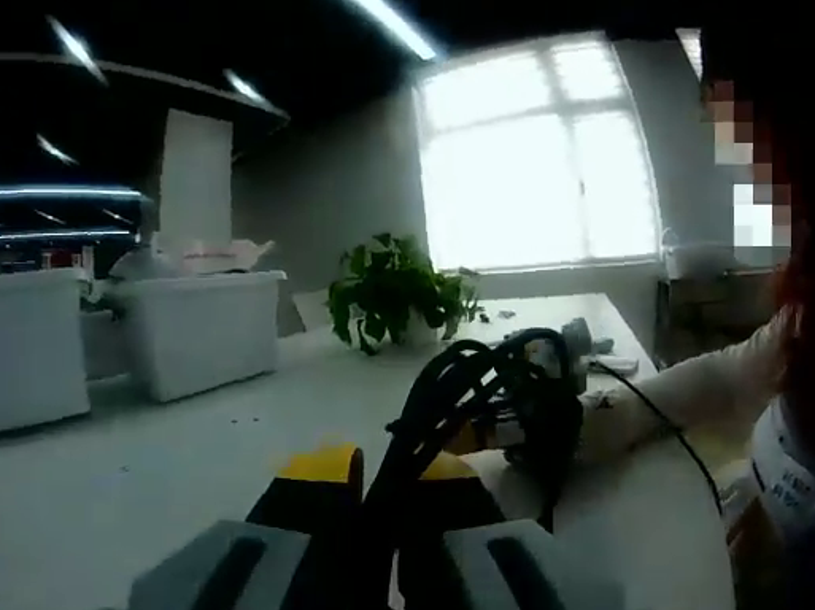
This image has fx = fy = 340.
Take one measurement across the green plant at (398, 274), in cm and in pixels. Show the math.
Actual span ~ 27.0 cm
Endpoints: (390, 233), (408, 324)
Span in pixels = sqrt((408 - 390)**2 + (324 - 233)**2) = 93 px
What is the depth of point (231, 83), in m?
2.556
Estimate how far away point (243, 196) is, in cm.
387.7
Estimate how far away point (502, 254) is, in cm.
228.0
